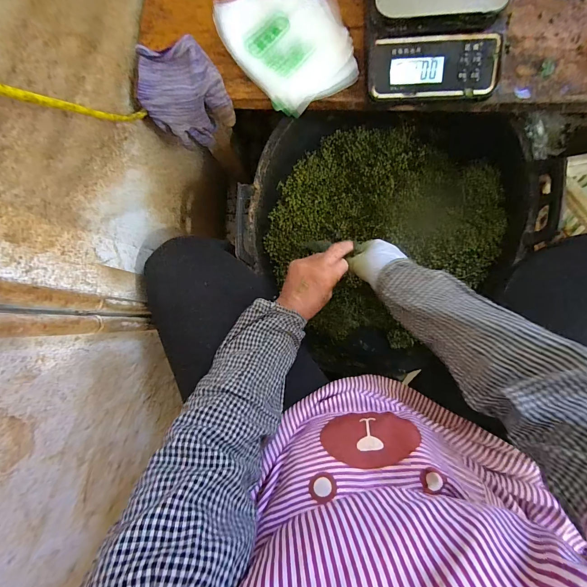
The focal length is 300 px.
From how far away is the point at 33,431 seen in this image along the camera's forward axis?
0.288m

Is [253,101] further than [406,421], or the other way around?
[253,101]

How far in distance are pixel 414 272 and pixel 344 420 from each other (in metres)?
0.194

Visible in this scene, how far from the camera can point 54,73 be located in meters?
0.300

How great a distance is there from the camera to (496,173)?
50.9 cm

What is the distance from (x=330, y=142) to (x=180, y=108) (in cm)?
29.6

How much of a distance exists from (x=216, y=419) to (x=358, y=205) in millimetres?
470

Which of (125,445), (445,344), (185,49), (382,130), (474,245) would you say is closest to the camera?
(445,344)

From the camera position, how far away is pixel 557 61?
0.362m

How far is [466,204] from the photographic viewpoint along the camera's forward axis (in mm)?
515

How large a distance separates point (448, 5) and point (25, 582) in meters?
0.717

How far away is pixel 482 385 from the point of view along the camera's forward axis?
0.968 feet

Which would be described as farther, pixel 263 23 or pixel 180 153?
pixel 180 153

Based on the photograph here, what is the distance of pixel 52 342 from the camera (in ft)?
0.997

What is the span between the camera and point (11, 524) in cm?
26.8

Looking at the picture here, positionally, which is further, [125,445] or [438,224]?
[438,224]

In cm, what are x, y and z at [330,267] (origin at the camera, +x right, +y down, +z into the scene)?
(4.9, -3.4, 40.0)

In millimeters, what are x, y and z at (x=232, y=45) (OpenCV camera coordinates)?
(-75, -304, 371)

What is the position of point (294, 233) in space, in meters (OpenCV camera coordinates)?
(0.003, -0.115, 0.579)

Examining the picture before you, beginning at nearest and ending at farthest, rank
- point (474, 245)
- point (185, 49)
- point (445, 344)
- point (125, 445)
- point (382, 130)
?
point (445, 344) < point (185, 49) < point (125, 445) < point (474, 245) < point (382, 130)

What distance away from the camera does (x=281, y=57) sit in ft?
1.242

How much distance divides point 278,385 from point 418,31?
436 millimetres

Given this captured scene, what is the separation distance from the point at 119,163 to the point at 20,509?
38.2cm
